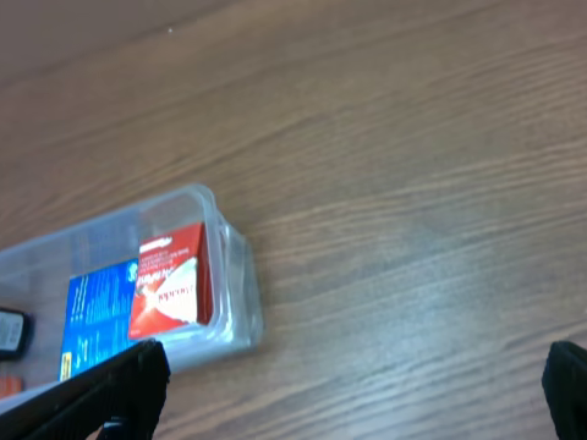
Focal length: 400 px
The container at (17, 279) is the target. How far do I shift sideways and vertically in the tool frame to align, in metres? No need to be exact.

Shift 0.32 metres left and 0.14 metres down.

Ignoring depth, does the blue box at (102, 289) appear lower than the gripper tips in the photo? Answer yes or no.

No.

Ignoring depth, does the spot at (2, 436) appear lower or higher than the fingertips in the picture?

In the picture, the spot at (2, 436) appears lower than the fingertips.

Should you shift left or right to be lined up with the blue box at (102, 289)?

Left, no doubt.

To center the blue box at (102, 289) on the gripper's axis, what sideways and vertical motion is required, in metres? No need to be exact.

Go 0.25 metres left and 0.15 metres down.

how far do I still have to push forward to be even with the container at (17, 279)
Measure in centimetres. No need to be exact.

25 centimetres along the approach axis.

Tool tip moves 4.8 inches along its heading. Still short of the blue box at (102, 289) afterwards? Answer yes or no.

Yes

